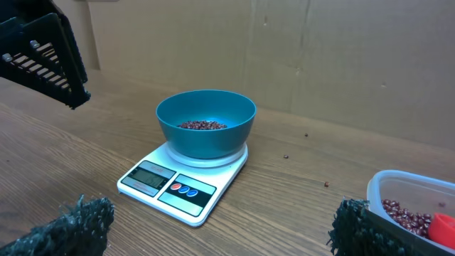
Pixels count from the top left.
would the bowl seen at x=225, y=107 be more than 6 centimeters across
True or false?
true

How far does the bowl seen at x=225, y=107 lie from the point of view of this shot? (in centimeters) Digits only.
46.6

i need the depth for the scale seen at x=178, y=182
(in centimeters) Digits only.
35.0

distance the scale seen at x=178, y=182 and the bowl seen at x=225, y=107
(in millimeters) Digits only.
184

